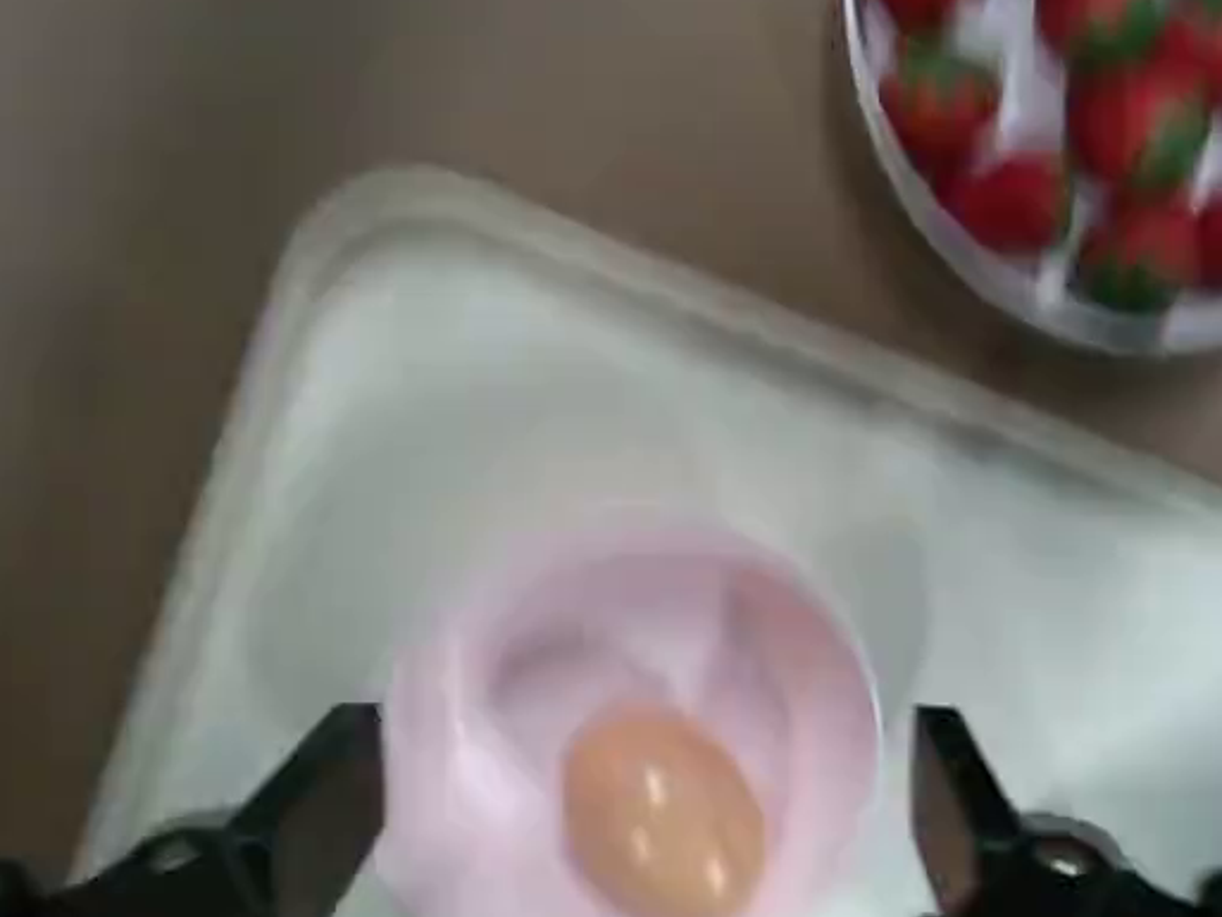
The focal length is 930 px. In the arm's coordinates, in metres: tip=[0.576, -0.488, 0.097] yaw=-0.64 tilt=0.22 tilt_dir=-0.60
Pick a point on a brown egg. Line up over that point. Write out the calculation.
Brown egg: pixel (656, 813)
Spot straight below the gripper: (608, 598)
Offset right in the picture ≈ 0.010 m
Offset up in the picture ≈ -0.051 m
Picture right, in the arm's axes = (cos(yaw), sin(yaw)) = (cos(-0.64), sin(-0.64)) = (0.802, -0.597)
Picture up, in the arm's axes = (-sin(yaw), cos(yaw)) = (0.597, 0.802)
Move = offset right · picture right + offset up · picture up = 0.010 · (0.802, -0.597) + (-0.051) · (0.597, 0.802) = (-0.022, -0.047) m
New position = tip + move = (0.576, -0.488) + (-0.022, -0.047) = (0.554, -0.535) m
Length of the move = √((-0.022)² + (-0.047)²) = 0.052 m
Lined up to begin with (within 0.02 m)? 0.052 ≥ 0.02, so no
